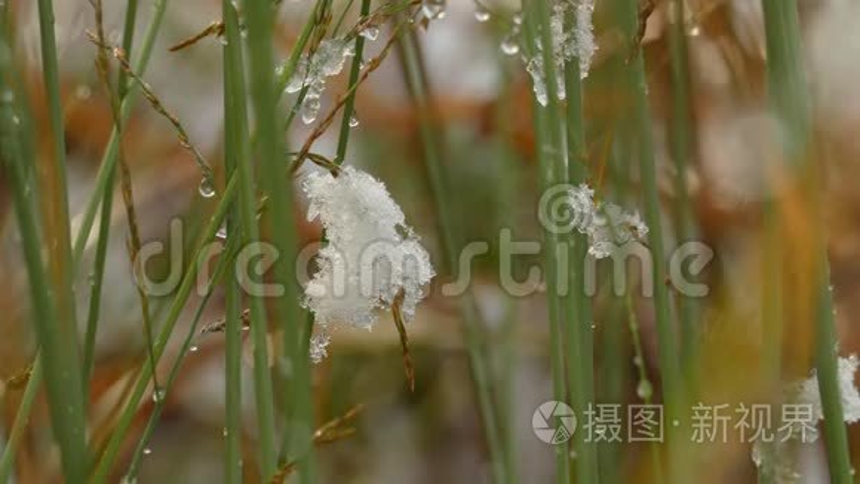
### Can I get the width of the ice crystal located at (362,251) in inches?
approximately 0.5in

### Depth reading at the green vertical stalk located at (181,358) in inches?
approximately 9.8in

### How far is the dry brown grass blade located at (157,106) from the ice crystal located at (362,251) in inches?
approximately 1.4in

